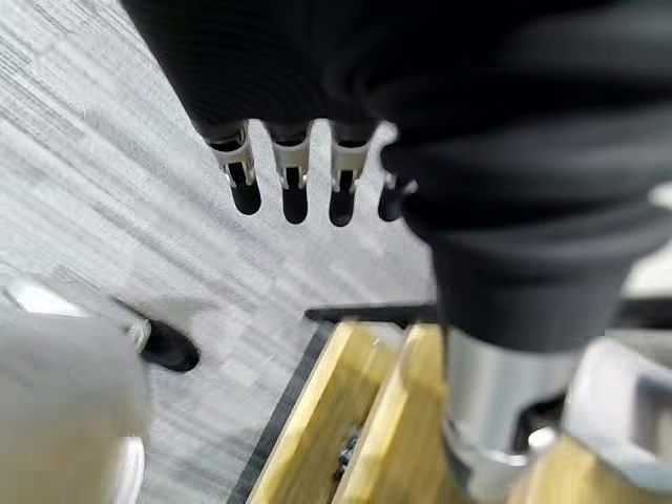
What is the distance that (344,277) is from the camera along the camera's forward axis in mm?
740

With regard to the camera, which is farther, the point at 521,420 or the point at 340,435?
the point at 340,435

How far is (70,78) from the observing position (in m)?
0.516

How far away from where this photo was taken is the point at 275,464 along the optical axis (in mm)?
534

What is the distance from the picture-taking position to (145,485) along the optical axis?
53.1cm

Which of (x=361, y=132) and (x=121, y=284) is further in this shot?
(x=121, y=284)

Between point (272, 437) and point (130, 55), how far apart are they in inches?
28.92

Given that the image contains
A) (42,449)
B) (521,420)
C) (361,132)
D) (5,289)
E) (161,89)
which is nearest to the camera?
(521,420)

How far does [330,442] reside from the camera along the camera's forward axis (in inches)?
22.23

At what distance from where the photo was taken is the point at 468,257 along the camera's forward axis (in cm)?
5.0

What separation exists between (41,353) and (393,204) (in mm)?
235

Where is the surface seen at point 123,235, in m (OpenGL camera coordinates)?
(-0.367, 0.060, -0.543)

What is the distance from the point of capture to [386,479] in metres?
0.406

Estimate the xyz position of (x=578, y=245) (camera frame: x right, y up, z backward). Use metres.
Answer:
(0.031, 0.004, -0.043)

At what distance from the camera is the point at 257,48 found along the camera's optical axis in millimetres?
57

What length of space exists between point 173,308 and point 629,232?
2.068 ft

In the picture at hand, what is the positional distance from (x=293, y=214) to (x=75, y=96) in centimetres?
56.7

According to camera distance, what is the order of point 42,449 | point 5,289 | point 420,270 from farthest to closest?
point 420,270, point 5,289, point 42,449

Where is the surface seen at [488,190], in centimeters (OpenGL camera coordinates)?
(2.0, 1.1, -4.4)

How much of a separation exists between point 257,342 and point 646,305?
56.8 centimetres

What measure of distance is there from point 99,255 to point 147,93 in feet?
0.960

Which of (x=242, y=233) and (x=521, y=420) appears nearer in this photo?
(x=521, y=420)

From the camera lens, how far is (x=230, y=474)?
1.948 feet
